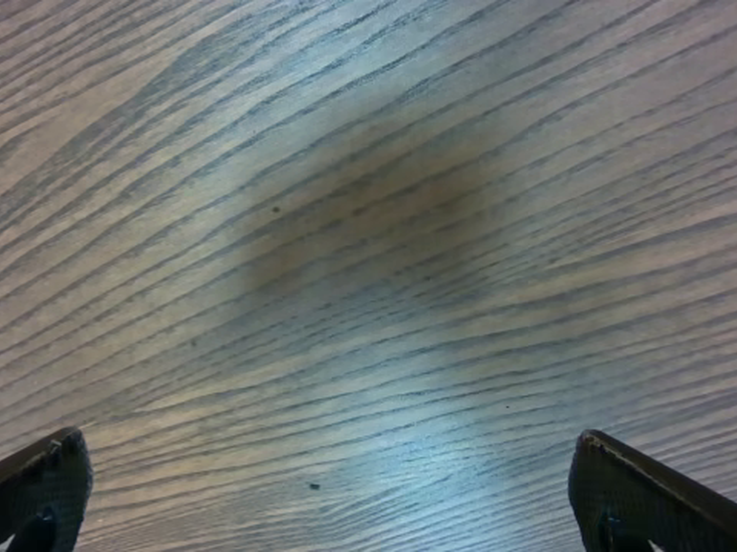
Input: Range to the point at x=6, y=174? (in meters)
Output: 0.18 meters
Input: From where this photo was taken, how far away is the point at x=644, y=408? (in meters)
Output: 0.20 meters
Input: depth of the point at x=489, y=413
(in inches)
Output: 8 inches
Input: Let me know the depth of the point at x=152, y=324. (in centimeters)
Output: 20 centimeters
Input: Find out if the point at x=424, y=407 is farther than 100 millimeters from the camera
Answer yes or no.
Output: yes
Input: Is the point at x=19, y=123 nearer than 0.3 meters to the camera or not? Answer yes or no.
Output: yes
